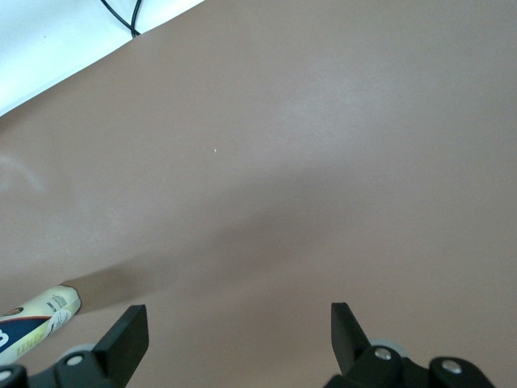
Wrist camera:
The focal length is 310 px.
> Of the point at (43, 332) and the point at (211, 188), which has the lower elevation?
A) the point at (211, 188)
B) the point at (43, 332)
A) the point at (211, 188)
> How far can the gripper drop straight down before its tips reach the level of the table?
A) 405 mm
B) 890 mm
A) 405 mm
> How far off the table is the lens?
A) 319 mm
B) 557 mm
B) 557 mm
